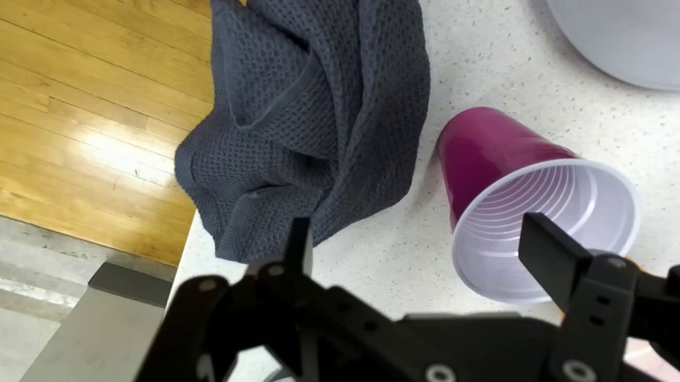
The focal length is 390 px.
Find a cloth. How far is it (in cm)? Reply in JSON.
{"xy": [300, 147], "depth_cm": 23.8}
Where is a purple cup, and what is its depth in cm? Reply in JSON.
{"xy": [513, 174], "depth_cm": 17.7}
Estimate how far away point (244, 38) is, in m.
0.222
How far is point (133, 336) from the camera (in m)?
1.294
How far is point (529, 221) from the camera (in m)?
0.153
